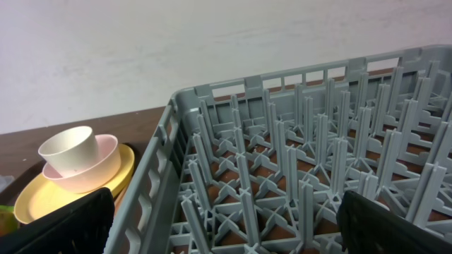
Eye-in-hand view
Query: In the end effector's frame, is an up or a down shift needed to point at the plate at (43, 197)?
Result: Down.
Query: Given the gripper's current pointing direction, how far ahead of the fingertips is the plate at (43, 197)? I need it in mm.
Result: 214 mm.
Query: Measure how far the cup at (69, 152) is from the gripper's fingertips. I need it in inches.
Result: 12.2 in.
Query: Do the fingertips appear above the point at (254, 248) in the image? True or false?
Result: True.
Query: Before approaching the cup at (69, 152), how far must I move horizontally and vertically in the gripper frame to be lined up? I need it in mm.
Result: Left: 217 mm, down: 94 mm.
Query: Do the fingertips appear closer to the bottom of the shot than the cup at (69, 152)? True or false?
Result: True.
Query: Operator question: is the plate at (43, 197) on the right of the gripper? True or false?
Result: False.
